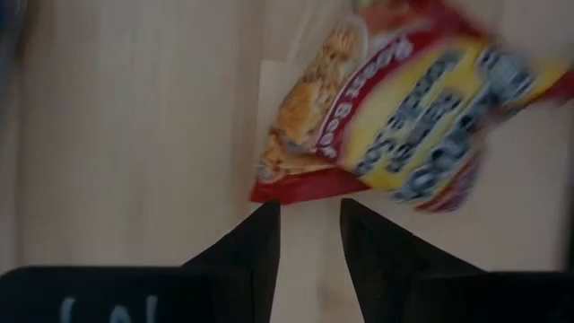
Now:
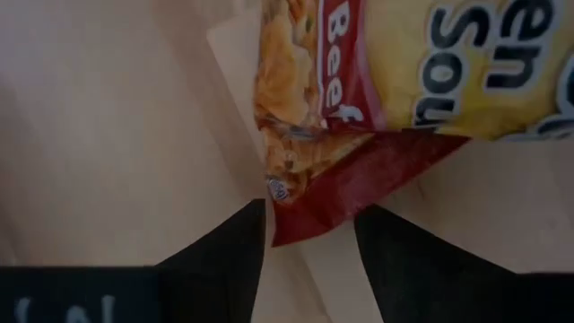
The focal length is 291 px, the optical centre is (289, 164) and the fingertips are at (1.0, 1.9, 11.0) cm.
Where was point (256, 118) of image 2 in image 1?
[271, 127]
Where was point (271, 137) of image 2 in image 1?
[275, 142]
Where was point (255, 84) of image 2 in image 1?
[279, 107]
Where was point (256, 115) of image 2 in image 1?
[273, 126]
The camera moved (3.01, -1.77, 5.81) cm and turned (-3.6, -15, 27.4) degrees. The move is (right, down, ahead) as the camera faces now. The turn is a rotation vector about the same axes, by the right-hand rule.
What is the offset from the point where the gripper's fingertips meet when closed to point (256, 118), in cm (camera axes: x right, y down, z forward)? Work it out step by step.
Match in image 1: (271, 127)
Lens distortion: small
With the camera's turn undone = (271, 127) rotated by (3.6, 15, -27.4) degrees = (325, 103)
Disparity in x = 325 − 256 = 69 px
Pixels from centre = 325 − 289 = 36 px
Depth = (focal length × move right − pixels from centre × move ahead) ÷ disparity = (291 × 3.01 − 36 × 5.81) ÷ 69 = (875.91 − 209.16) ÷ 69 = 666.75 ÷ 69 = 9.7 cm
Right of the camera = (x − centre x) × depth ÷ focal length = (256 − 289) × 9.7 ÷ 291 = -1.1 cm
Down from the camera = (y − centre y) × depth ÷ focal length = (118 − 164) × 9.7 ÷ 291 = -1.5 cm
Offset = (right, down, depth) − fingertips = (-1.1, -1.5, 9.7) − (1.0, 1.9, 11.0) = (-2.1, -3.4, -1.3) cm
Is that point where the fingertips would close? no
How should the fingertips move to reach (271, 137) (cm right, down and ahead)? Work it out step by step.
Match in image 1: (275, 142)
Lens distortion: small
With the camera's turn undone = (275, 142) rotated by (3.6, 15, -27.4) degrees = (336, 114)
Disparity in x = 336 − 271 = 65 px
Pixels from centre = 336 − 289 = 47 px
Depth = (focal length × move right − pixels from centre × move ahead) ÷ disparity = (291 × 3.01 − 47 × 5.81) ÷ 65 = (875.91 − 273.07) ÷ 65 = 602.84 ÷ 65 = 9.3 cm
Right of the camera = (x − centre x) × depth ÷ focal length = (271 − 289) × 9.3 ÷ 291 = -0.6 cm
Down from the camera = (y − centre y) × depth ÷ focal length = (137 − 164) × 9.3 ÷ 291 = -0.9 cm
Offset = (right, down, depth) − fingertips = (-0.6, -0.9, 9.3) − (1.0, 1.9, 11.0) = (-1.6, -2.8, -1.7) cm
Is that point where the fingertips would close? no
